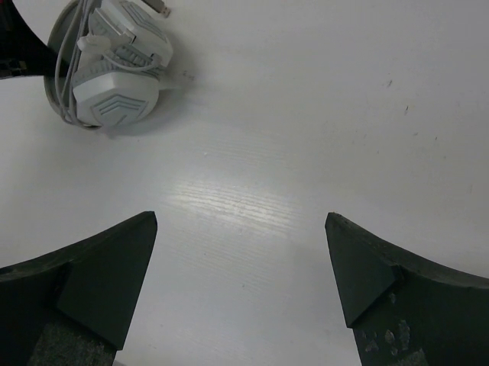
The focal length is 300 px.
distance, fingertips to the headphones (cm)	28
